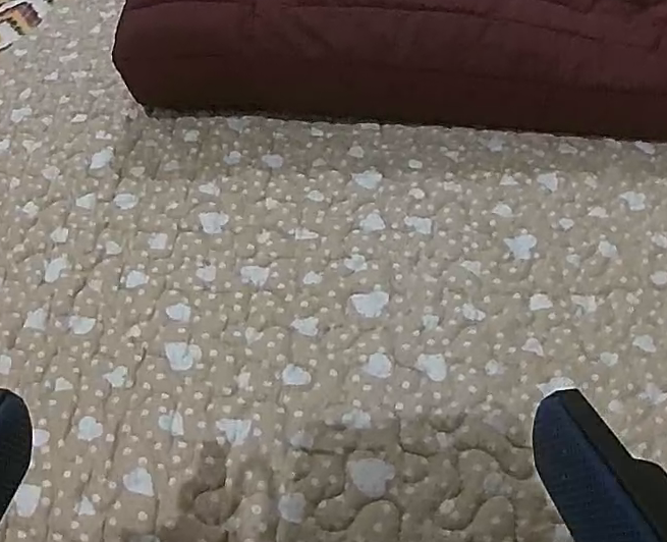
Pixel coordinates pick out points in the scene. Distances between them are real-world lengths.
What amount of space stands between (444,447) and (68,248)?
0.228m

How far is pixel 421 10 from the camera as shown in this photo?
374 mm

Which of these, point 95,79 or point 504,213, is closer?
point 504,213

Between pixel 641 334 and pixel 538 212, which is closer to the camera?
pixel 641 334

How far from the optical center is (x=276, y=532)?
22.7 centimetres

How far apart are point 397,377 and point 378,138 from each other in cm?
18.4

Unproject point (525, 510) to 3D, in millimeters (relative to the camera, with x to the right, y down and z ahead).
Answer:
(78, 97, 233)

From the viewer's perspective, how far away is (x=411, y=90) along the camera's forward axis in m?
0.389

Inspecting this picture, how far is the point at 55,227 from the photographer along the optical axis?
344mm

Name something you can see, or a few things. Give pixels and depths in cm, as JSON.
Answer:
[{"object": "maroon quilted coat", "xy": [442, 16], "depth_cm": 37.2}]

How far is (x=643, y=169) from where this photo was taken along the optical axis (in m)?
0.384

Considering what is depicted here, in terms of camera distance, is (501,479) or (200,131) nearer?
(501,479)

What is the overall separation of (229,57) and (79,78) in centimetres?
15.7

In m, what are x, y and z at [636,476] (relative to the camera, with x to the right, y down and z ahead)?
(0.048, 0.033, 0.086)

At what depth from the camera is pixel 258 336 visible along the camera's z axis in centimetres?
29.5

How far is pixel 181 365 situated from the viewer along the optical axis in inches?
11.01

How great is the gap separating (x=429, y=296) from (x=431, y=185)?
0.283 feet

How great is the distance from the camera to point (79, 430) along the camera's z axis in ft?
0.820
